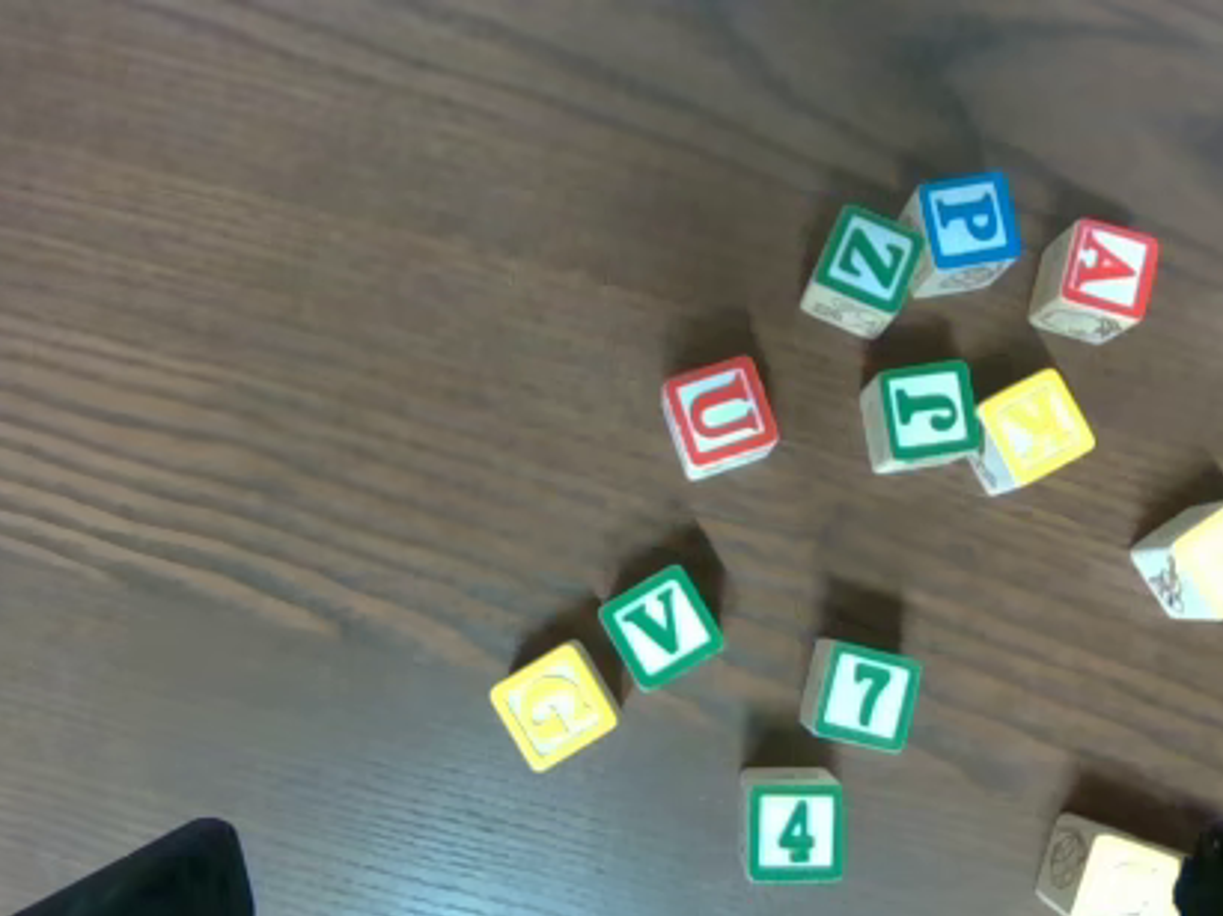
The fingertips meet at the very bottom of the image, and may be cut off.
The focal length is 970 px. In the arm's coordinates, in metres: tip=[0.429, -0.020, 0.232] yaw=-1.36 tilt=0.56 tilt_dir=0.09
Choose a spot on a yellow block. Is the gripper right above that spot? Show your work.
Yellow block: pixel (1039, 435)
Going straight down, the gripper lands at: (650, 701)
Error right in the picture: about 0.125 m
Error up in the picture: about 0.088 m
Picture right, in the arm's axes = (cos(yaw), sin(yaw)) = (cos(-1.36), sin(-1.36)) = (0.209, -0.978)
Picture up, in the arm's axes = (-sin(yaw), cos(yaw)) = (0.978, 0.209)
Move = error right * picture right + error up * picture up = 0.125 * (0.209, -0.978) + 0.088 * (0.978, 0.209) = (0.112, -0.104) m
Target = tip + move = (0.429, -0.020) + (0.112, -0.104) = (0.541, -0.124) m
Length of the move = sqrt(0.112^2 + (-0.104)^2) = 0.153 m
Lined up (within 0.02 m)? 0.153 >= 0.02, so no
